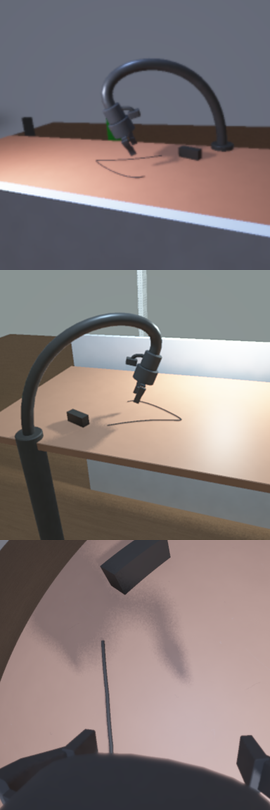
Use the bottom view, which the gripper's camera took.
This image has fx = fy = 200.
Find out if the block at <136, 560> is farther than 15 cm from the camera Yes.
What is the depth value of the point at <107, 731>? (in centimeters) It's 19.4 cm away.
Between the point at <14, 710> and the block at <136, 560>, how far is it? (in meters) The distance is about 0.251 m.
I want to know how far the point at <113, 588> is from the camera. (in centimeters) About 24.6 cm from the camera.
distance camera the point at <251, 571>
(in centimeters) It's roughly 19.5 cm from the lens.
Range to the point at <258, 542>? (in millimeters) The camera is 204 mm from the point at <258, 542>.
